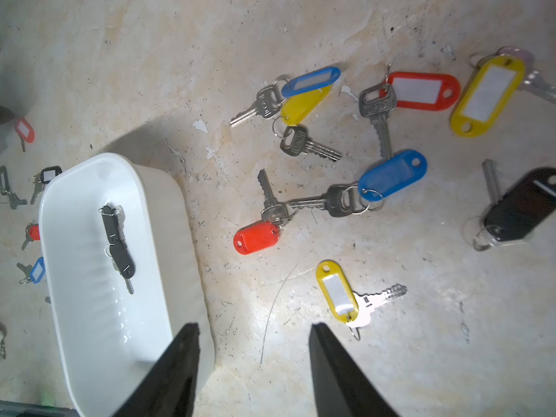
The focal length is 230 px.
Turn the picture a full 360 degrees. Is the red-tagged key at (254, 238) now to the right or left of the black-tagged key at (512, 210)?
left
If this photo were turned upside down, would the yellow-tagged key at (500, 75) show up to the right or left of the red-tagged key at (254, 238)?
left
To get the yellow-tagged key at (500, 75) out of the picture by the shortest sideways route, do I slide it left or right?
right
